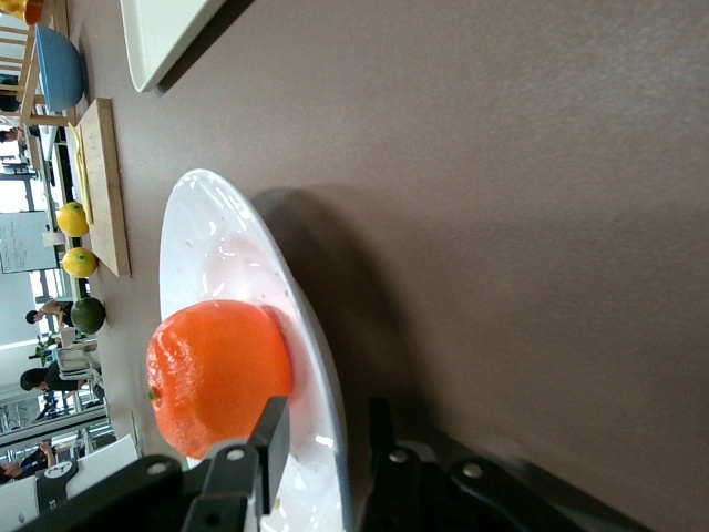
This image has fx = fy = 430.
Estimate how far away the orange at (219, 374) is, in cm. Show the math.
Real size ≈ 6.4 cm
Opposite edges: (150, 396), (290, 352)
Size in pixels = √((290 − 150)² + (396 − 352)²) = 147 px
Depth = focal length × real size ÷ size in pixels = 430 × 6.4 ÷ 147 = 18.7 cm
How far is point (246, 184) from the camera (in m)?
0.241
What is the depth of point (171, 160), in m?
0.358
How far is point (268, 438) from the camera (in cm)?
13.2
